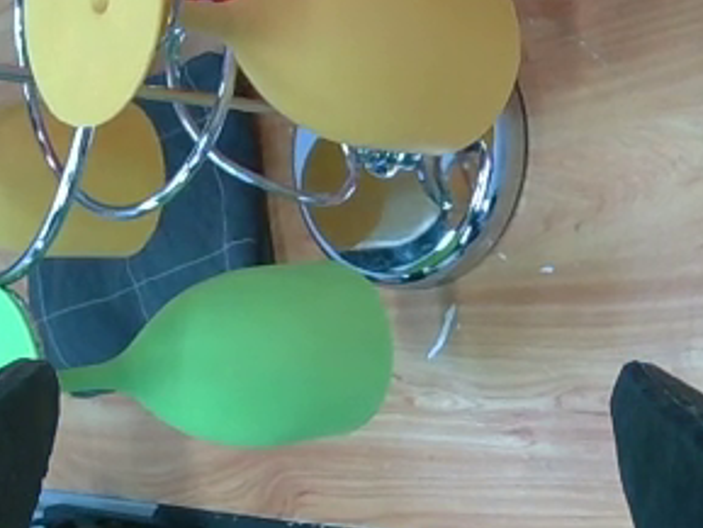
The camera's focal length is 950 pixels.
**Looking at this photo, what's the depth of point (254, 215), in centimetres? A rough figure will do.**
57 centimetres

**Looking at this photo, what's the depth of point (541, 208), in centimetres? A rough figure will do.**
45 centimetres

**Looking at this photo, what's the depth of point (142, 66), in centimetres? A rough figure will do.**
26 centimetres

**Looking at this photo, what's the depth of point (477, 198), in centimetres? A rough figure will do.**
46 centimetres

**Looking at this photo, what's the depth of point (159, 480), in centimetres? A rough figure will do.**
67 centimetres

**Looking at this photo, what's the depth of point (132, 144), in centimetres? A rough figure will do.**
47 centimetres

